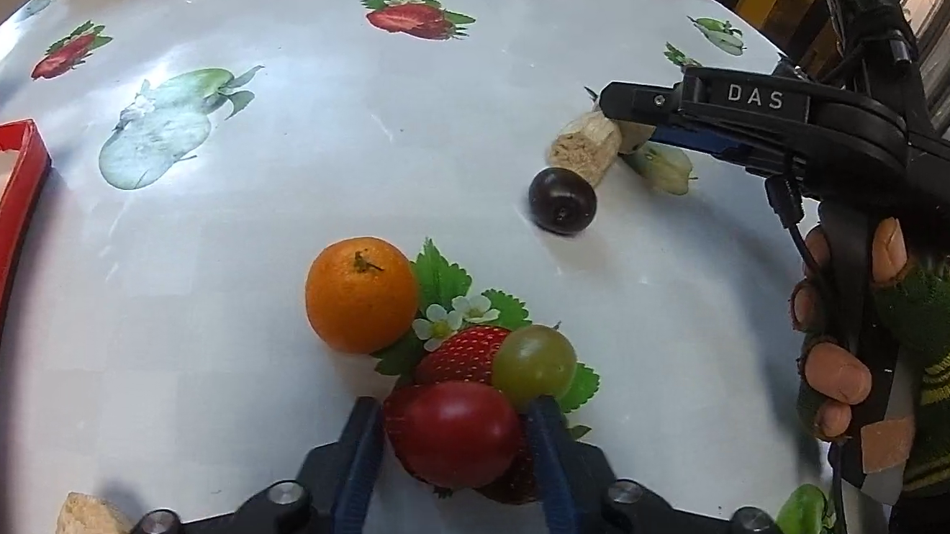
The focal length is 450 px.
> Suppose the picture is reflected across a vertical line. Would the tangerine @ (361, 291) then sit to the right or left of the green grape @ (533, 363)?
Right.
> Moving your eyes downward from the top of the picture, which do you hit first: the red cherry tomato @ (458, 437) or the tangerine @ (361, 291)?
The tangerine.
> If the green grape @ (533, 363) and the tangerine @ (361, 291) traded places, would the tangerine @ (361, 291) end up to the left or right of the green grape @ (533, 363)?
Right.
